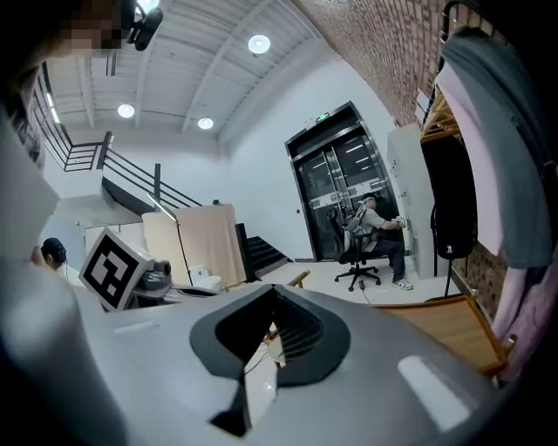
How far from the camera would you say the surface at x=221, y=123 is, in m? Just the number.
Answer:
4.333
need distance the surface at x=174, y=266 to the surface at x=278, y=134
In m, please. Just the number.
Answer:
3.874
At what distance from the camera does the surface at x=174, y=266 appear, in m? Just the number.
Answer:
1.936
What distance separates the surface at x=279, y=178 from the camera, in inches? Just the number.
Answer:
132.9
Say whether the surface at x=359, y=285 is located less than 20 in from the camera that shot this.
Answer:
No.
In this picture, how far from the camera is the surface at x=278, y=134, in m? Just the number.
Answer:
3.188
